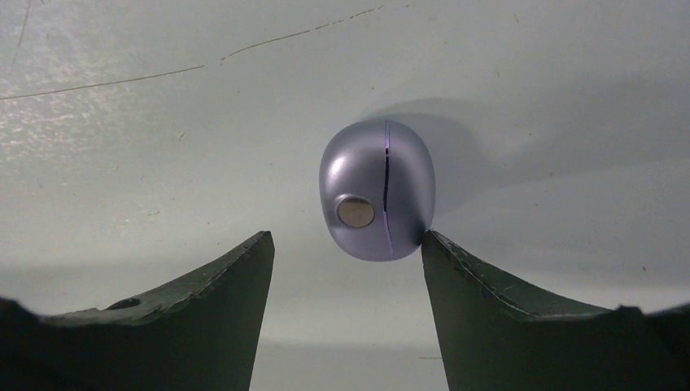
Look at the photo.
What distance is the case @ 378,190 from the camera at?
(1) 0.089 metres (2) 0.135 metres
(2)
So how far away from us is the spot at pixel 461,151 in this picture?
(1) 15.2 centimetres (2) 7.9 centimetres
(1)
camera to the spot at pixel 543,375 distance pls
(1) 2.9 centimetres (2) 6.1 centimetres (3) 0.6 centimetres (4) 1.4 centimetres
(2)
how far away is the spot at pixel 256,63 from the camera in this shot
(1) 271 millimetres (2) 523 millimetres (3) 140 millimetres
(3)
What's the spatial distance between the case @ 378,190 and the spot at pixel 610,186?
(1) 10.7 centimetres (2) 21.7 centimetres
(1)
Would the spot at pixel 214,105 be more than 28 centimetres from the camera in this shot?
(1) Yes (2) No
(2)
